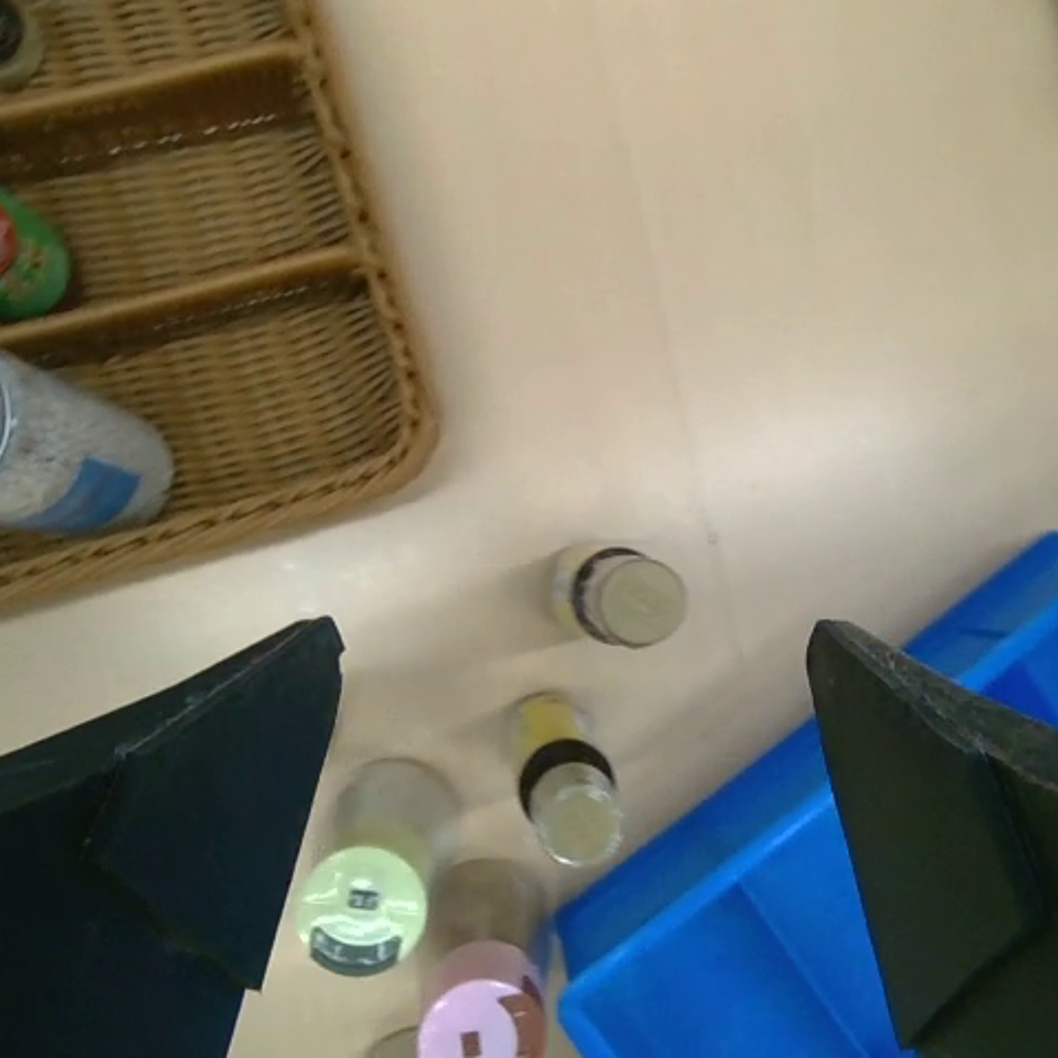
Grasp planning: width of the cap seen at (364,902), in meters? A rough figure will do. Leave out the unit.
0.05
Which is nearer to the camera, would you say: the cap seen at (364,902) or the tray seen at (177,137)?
cap
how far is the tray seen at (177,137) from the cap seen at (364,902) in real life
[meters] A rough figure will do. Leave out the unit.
0.34
